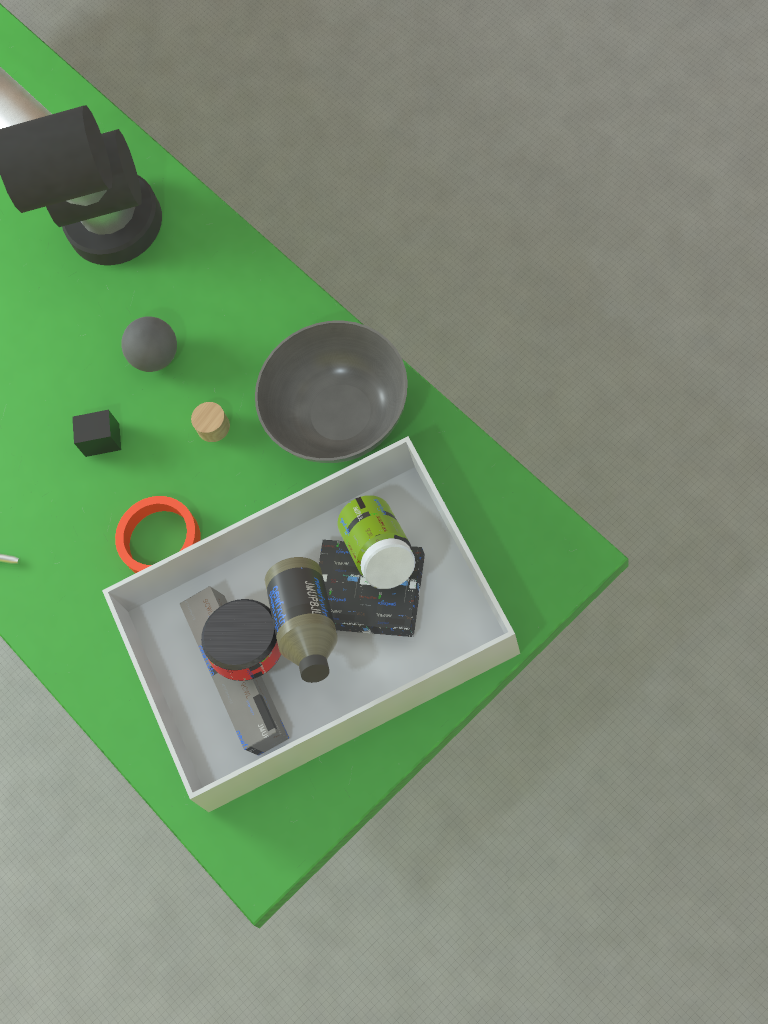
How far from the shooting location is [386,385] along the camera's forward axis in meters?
1.794

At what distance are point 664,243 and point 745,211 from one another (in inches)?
5.78

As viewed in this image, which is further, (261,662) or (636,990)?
(636,990)

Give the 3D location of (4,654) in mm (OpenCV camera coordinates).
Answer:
(-621, 233, 2503)

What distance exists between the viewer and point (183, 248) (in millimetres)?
1930

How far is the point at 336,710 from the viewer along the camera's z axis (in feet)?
5.497

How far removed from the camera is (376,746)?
165.7cm

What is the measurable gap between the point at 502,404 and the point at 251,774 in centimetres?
107.5

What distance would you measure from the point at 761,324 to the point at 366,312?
2.171 ft

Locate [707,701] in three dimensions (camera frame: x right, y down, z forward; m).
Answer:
(0.486, 0.284, 2.295)

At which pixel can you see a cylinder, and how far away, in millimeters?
(210, 422), 1802 millimeters

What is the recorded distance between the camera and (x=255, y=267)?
190.3 centimetres

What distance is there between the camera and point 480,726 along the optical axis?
2.335m

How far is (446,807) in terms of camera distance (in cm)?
229.8

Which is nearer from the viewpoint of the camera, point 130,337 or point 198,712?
point 198,712

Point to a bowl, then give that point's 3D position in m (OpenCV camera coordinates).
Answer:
(331, 391), at (-0.062, -0.143, 1.818)

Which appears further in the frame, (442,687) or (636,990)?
(636,990)

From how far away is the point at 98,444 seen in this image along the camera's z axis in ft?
5.960

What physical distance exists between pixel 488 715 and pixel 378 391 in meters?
0.722
